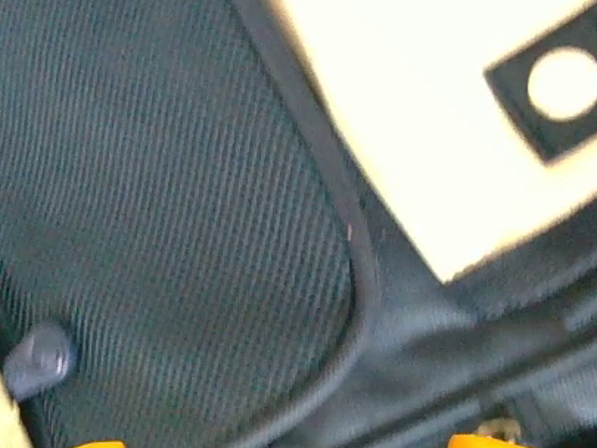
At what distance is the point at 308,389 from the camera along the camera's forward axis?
11.6 centimetres

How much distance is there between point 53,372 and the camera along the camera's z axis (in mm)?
132

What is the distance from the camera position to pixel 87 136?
142mm

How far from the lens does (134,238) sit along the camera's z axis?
0.445 feet

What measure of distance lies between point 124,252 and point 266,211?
0.039m

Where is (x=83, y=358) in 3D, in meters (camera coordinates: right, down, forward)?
(-0.053, 0.033, 0.138)

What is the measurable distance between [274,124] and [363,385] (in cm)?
6.4

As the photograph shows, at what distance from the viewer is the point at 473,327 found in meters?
0.133

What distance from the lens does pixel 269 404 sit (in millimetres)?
119

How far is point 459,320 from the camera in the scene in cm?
13.3

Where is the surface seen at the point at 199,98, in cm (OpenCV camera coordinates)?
(-2.2, -2.8, 12.9)

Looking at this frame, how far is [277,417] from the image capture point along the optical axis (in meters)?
0.118

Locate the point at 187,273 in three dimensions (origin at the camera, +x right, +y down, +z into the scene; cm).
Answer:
(-2.5, 1.1, 12.9)

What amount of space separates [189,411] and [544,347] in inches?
3.20

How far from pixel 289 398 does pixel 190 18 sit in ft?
0.284

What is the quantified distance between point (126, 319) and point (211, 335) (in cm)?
2.4

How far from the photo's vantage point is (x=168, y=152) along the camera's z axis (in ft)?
0.433

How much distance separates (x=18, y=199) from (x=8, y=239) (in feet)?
0.037
